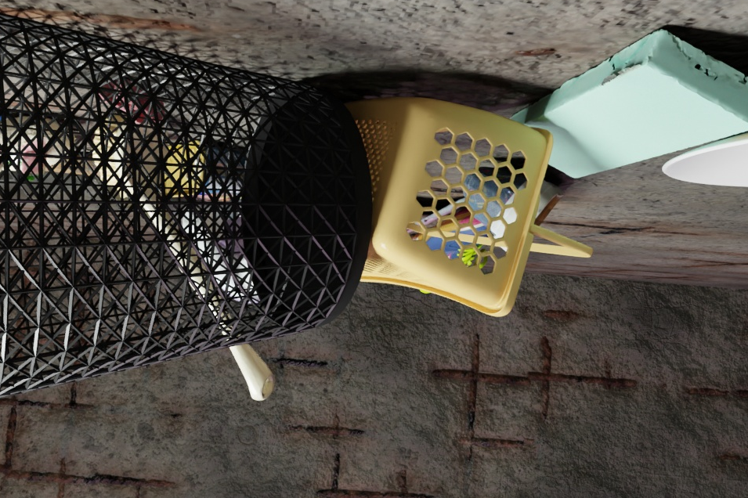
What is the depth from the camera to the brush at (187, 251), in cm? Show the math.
Edge pixels: (97, 127), (274, 383)
Physical size across the view ≈ 26.2 cm
Size in pixels = √((274 - 97)² + (383 - 127)²) = 311 px
Focal length ≈ 720 px
Depth = focal length · physical size / size in pixels = 720 · 26.2 / 311 = 60.7 cm
